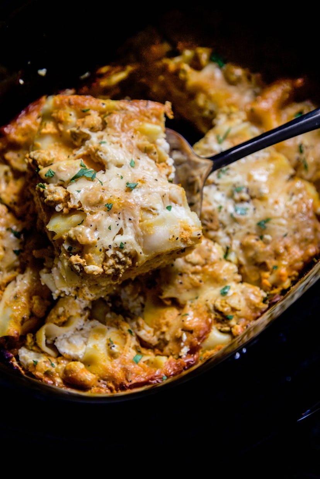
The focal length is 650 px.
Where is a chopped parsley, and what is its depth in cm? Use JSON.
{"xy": [85, 173], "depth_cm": 33.2}
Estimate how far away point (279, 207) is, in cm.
39.4
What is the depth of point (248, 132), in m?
0.410
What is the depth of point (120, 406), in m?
0.325
